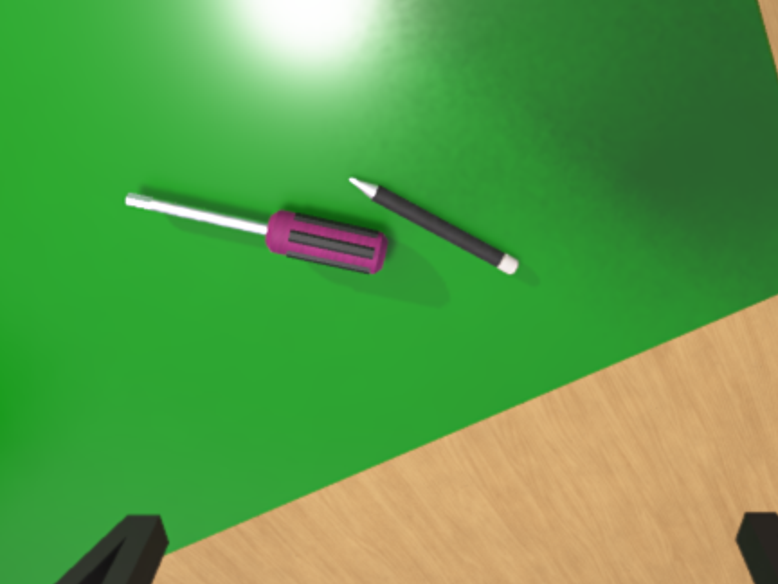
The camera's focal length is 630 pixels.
> The screwdriver at pixel (292, 235): nearer than 18 in to the end effector's fingertips?
Yes
> how much left or right till im lined up with the pen at pixel (438, 226)
Reply in plain English.
Just about 0.3 in left.
> Say how the jaws should travel, in their own frame, to arrive at pixel (197, 24). Reply in plain English.
I'd say 3.9 in left, 1.5 in up and 7.8 in forward.
> Is pixel (364, 42) on the gripper's line, within 1 in?
No
> Pixel (755, 282) closer than 4.2 in to the fingertips?
No
> In this picture, how far from the camera is the pen at pixel (438, 226)? Reply in plain English.
Looks like 11.0 in.
